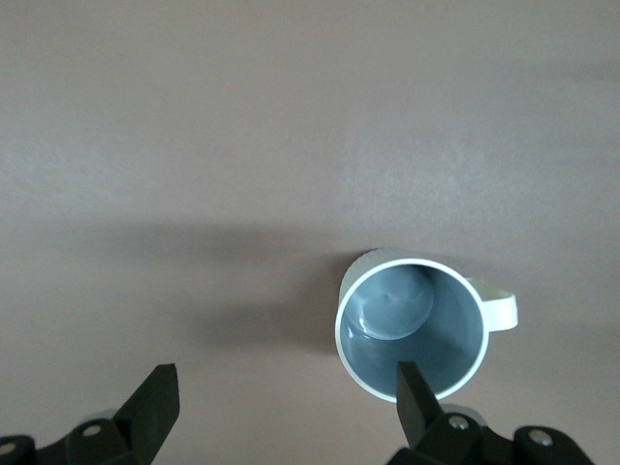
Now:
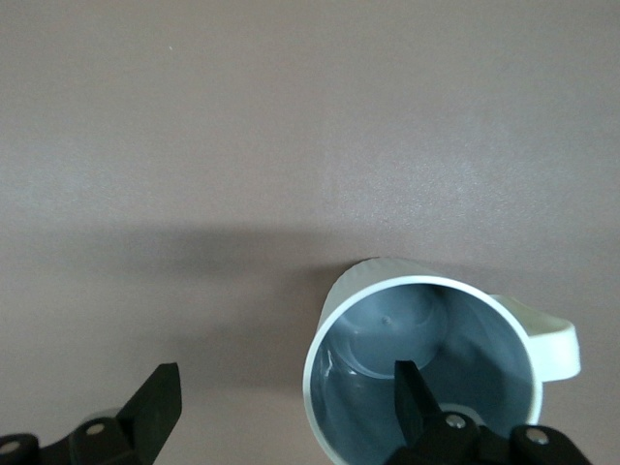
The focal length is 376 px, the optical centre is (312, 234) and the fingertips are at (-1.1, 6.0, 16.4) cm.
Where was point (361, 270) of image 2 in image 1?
[370, 256]
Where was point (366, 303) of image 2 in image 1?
[373, 281]
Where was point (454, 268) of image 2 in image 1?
[440, 258]
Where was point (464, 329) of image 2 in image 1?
[445, 304]
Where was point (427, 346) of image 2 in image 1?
[418, 317]
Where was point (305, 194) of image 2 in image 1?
[329, 198]
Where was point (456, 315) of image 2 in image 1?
[440, 292]
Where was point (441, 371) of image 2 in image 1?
[425, 336]
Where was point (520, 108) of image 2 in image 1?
[494, 139]
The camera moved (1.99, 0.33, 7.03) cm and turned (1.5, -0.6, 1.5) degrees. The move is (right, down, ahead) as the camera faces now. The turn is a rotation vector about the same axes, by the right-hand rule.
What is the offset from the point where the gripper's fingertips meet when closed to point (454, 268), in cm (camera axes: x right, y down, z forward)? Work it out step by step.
Match in image 1: (440, 258)
Lens distortion: small
With the camera's turn undone = (440, 258) rotated by (-1.5, 0.6, -1.5) degrees = (445, 265)
Shift in x = 445 − 454 = -9 px, too small to triangulate
Depth ≈ 22.0 cm
Right of the camera = (x − centre x) × depth ÷ focal length = (454 − 312) × 22.0 ÷ 376 = 8.3 cm
Down from the camera = (y − centre y) × depth ÷ focal length = (268 − 234) × 22.0 ÷ 376 = 2.0 cm
From the fingertips = (right, down, depth) − fingertips = (8.3, 2.0, 22.0) − (-1.1, 6.0, 16.4) = (9.4, -4.0, 5.6) cm
Is that point where the fingertips would close? no
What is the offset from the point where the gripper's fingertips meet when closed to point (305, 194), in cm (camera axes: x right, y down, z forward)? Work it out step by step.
Match in image 1: (329, 198)
Lens distortion: small
With the camera's turn undone = (329, 198) rotated by (-1.5, 0.6, -1.5) degrees = (332, 207)
Shift in x = 332 − 305 = 27 px
Pixels from centre = 332 − 312 = 20 px
Depth = (focal length × move right − pixels from centre × move ahead) ÷ shift = (376 × 1.99 − 20 × 7.03) ÷ 27 = (748.24 − 140.6) ÷ 27 = 607.64 ÷ 27 = 22.5 cm
Right of the camera = (x − centre x) × depth ÷ focal length = (305 − 312) × 22.5 ÷ 376 = -0.4 cm
Down from the camera = (y − centre y) × depth ÷ focal length = (194 − 234) × 22.5 ÷ 376 = -2.4 cm
From the fingertips = (right, down, depth) − fingertips = (-0.4, -2.4, 22.5) − (-1.1, 6.0, 16.4) = (0.7, -8.4, 6.1) cm
Is that point where the fingertips would close? no
